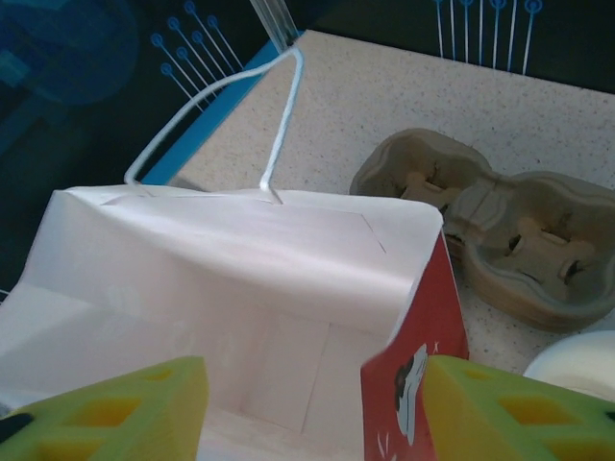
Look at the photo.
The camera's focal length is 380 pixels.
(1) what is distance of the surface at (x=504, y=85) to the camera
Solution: Its depth is about 0.448 m.
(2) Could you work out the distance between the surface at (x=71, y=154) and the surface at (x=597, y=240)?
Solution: 0.646 m
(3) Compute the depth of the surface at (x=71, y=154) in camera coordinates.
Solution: Depth: 0.557 m.
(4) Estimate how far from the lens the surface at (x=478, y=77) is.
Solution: Its depth is about 0.468 m.
